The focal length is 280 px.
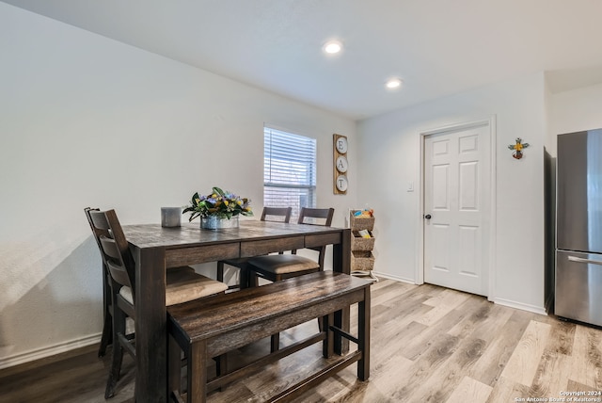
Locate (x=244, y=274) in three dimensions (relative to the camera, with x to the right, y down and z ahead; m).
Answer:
(-0.45, 0.58, 2.22)

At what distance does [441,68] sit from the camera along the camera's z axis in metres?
2.57

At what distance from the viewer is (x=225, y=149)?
9.08 feet

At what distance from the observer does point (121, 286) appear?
5.25ft

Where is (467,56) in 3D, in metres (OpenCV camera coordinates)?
(1.42, -1.22, 2.37)

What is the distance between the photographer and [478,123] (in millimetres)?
3053

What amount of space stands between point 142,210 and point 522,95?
12.0ft

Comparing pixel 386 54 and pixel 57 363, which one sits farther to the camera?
pixel 386 54

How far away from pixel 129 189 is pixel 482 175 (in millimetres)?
3471

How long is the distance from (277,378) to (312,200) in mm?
2266

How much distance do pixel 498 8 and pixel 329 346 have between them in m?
2.43

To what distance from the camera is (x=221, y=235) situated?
159cm

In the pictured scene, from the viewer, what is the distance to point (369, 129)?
13.4 ft

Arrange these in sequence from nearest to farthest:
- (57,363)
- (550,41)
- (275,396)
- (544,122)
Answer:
(275,396)
(57,363)
(550,41)
(544,122)

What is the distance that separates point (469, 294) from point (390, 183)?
63.2 inches

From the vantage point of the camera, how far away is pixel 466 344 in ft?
6.81

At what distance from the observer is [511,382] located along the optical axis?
5.35 feet

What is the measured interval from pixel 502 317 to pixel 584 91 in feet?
8.22

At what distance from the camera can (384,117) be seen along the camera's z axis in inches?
153

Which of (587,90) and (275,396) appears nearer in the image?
(275,396)

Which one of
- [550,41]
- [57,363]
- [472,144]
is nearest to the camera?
[57,363]

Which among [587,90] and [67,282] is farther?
[587,90]

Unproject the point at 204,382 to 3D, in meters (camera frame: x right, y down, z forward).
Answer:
(-0.37, 0.70, 1.08)
